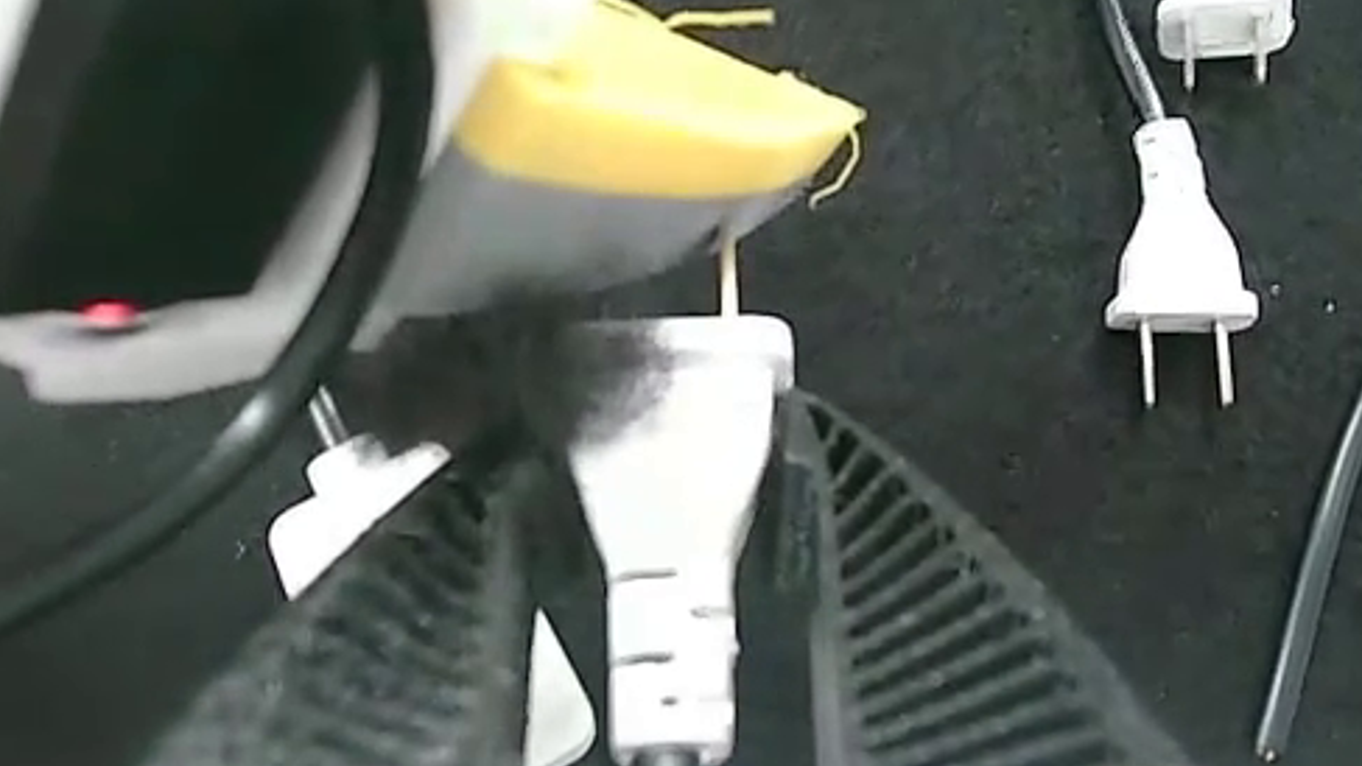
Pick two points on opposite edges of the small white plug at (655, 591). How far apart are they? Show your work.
Real span ≈ 4.0 cm
Opposite edges: (632, 762), (694, 319)
Apparent span = √((694 − 632)² + (762 − 319)²) = 447 px
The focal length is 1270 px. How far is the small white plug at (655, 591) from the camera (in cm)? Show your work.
Distance = focal length × real span ÷ apparent span = 1270 × 4.0 ÷ 447 = 11.4 cm
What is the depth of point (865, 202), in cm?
23.1
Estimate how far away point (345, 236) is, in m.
0.091
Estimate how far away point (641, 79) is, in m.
0.108
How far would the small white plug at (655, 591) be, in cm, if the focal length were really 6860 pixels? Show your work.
Distance = focal length × real span ÷ apparent span = 6860 × 4.0 ÷ 447 = 61.4 cm
